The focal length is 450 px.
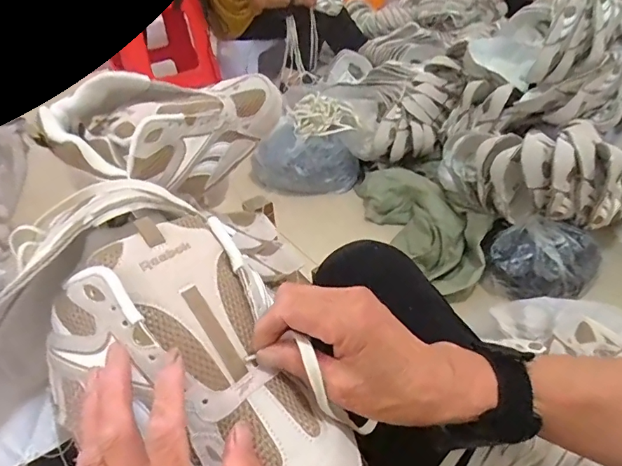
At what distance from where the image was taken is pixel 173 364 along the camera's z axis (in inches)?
9.87

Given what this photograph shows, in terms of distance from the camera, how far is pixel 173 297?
0.931 feet

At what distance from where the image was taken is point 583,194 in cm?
98.8

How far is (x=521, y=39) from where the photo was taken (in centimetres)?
128.8

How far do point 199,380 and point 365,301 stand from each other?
111 mm

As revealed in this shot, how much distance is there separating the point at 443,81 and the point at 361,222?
50.6 centimetres

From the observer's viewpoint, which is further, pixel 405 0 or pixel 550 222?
pixel 405 0

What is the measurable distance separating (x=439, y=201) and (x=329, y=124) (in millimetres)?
416

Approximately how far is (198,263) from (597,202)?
39.40 inches

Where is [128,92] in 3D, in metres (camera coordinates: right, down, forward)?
(-0.179, -0.139, 0.444)

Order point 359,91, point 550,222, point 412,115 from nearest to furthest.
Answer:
point 550,222, point 412,115, point 359,91

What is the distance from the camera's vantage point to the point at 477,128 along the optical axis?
4.090ft

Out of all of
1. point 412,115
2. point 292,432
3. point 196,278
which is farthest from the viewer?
point 412,115

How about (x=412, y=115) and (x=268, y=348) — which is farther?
(x=412, y=115)

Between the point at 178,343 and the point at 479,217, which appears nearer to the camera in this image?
the point at 178,343

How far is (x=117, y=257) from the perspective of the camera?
28.7 centimetres

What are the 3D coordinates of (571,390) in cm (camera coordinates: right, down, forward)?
(16.2, 9.8, 28.1)

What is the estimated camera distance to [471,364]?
0.283 m

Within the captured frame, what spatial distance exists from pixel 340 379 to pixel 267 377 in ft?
0.164

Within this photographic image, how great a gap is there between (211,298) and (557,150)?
0.893 metres

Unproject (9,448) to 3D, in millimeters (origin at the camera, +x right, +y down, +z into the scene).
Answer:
(-202, 145, 303)

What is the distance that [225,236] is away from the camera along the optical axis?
1.052ft

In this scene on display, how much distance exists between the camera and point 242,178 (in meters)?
1.482
